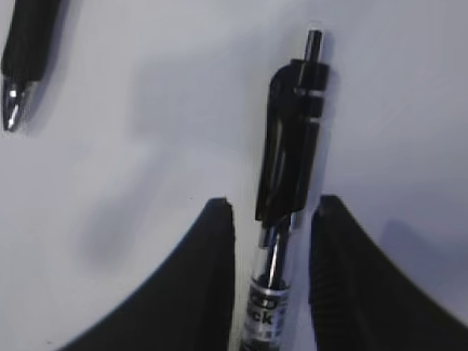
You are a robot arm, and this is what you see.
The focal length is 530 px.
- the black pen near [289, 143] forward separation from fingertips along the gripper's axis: 32 mm
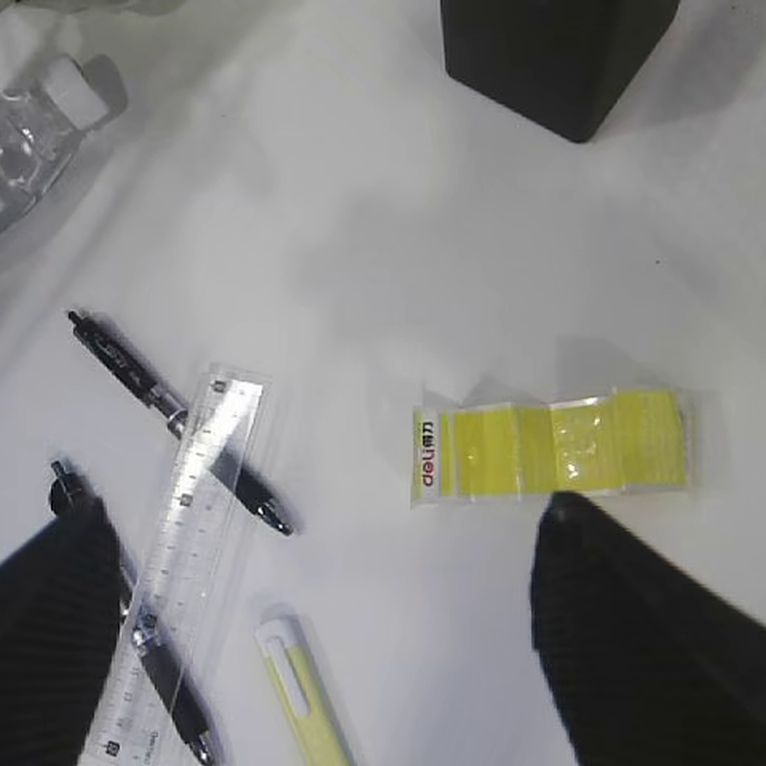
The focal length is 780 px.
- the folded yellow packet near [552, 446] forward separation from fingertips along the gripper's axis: 168 mm
